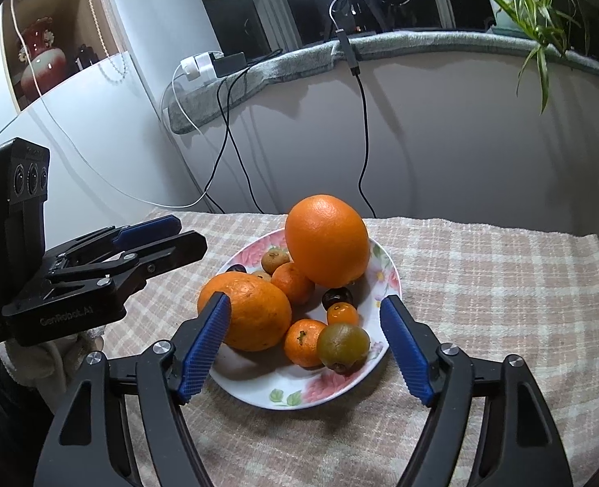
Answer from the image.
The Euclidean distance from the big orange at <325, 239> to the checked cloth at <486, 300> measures 152 millimeters.
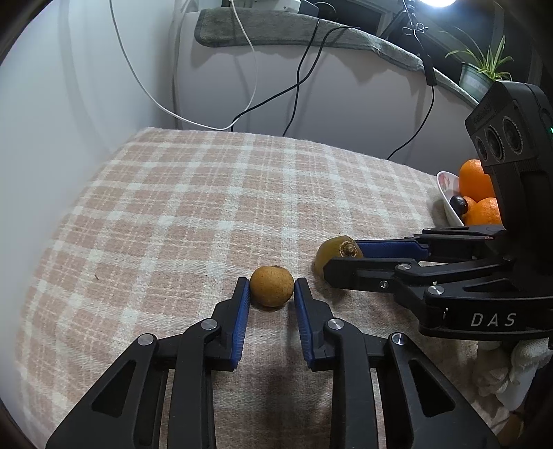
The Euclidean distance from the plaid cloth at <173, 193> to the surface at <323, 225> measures 130 millimeters.
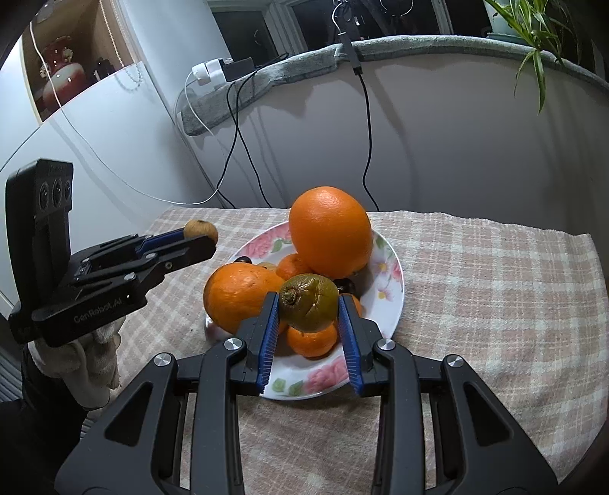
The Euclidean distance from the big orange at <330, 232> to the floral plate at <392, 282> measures 61 millimeters.
